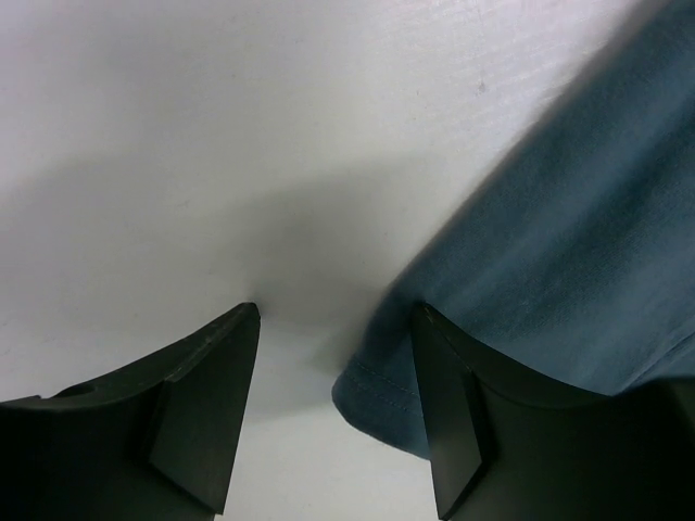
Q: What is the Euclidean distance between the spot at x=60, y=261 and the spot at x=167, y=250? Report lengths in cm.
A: 3.7 cm.
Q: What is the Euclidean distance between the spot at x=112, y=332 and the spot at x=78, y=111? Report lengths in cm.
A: 8.0 cm.
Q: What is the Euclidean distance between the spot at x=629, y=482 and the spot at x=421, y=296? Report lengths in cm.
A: 10.6 cm.
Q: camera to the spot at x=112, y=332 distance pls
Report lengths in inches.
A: 6.1 in.
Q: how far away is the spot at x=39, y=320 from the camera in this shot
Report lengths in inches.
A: 6.0 in.
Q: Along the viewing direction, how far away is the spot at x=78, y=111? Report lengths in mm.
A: 114 mm.
